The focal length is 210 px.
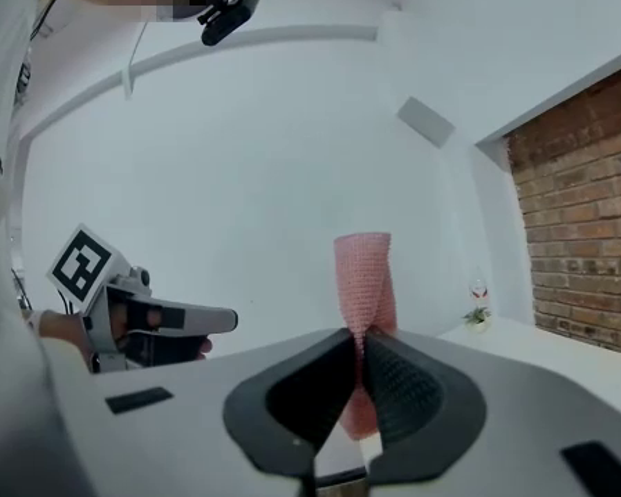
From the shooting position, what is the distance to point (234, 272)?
0.736 metres

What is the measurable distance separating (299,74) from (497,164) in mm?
902

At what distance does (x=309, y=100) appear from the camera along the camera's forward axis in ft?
2.386

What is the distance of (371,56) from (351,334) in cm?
114.6

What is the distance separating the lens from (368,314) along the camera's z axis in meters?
0.101

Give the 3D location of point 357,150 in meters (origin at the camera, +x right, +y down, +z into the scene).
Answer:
(0.167, -0.370, 0.721)

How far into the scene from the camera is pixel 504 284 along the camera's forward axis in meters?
0.566

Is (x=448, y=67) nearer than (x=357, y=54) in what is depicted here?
Yes

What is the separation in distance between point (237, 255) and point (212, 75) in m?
0.792

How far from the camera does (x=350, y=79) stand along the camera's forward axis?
72.1cm

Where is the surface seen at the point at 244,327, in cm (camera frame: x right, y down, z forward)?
(-23.6, 27.4, 73.3)

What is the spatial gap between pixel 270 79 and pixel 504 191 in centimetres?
105.7

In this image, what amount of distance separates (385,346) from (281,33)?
1.199 metres

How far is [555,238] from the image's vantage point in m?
0.411

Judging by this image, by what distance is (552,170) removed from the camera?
366mm

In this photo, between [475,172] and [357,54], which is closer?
[475,172]

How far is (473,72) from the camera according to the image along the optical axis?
0.417 m

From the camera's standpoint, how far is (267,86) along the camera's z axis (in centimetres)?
73.3

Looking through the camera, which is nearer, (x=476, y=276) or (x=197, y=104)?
(x=476, y=276)

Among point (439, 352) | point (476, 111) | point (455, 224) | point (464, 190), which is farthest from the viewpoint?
point (455, 224)

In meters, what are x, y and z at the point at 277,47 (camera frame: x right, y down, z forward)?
(-0.206, -0.903, 0.734)

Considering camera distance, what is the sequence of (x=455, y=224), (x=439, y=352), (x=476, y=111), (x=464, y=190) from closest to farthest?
(x=439, y=352) → (x=476, y=111) → (x=464, y=190) → (x=455, y=224)

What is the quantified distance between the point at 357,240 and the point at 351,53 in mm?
1091
